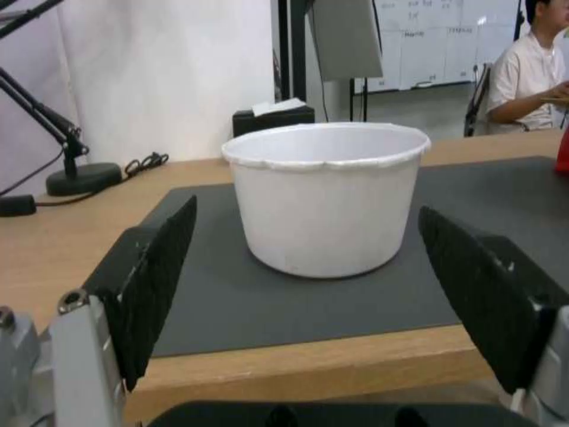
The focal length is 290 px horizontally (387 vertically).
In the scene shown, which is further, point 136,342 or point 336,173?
point 336,173

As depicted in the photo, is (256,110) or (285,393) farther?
(256,110)

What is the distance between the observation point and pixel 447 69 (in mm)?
2786

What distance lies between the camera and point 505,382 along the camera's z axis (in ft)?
0.265

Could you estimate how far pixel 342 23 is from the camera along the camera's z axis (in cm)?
170.2

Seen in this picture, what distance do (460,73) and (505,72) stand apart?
112.1 centimetres

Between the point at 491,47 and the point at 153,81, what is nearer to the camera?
the point at 153,81

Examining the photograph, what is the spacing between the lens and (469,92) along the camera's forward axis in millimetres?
2990

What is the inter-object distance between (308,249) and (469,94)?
3470mm

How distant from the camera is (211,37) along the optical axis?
0.737m

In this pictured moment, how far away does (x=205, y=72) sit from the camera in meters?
0.754

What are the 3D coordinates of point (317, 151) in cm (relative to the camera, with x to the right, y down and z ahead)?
(4.8, -7.0, 42.7)

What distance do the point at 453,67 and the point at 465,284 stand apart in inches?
130.23

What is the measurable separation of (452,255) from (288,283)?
19.6 cm

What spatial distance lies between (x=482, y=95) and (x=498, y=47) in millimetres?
1257

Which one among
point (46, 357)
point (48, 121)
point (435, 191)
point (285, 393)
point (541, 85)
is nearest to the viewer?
point (46, 357)

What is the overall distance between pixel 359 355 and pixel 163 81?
73.1 cm

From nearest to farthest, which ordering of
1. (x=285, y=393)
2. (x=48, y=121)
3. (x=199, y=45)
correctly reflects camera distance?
(x=285, y=393), (x=48, y=121), (x=199, y=45)

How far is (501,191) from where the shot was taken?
45.7 centimetres

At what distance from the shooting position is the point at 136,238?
94 mm

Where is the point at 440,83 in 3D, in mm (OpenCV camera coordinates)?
(1501, -948, 2780)

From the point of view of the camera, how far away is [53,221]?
459mm

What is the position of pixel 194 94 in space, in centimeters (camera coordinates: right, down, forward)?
(-23.8, -23.8, 76.2)
